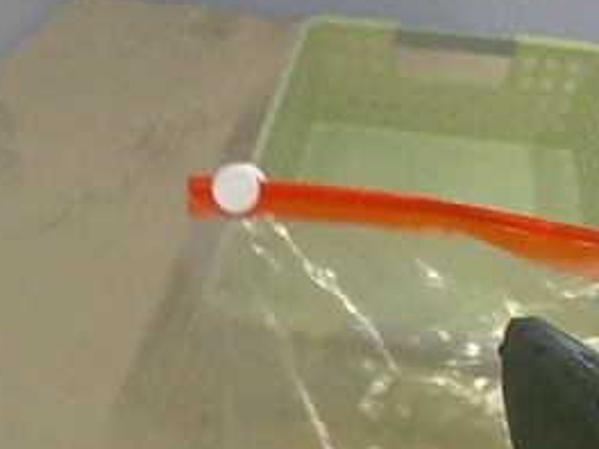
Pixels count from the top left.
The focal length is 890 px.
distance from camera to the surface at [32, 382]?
Somewhere near 46.2 cm.

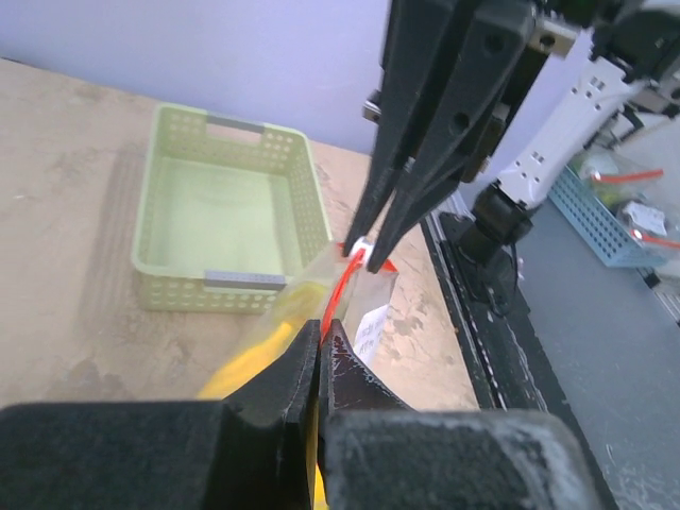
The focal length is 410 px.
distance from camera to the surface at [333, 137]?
Somewhere near 83.2 cm.

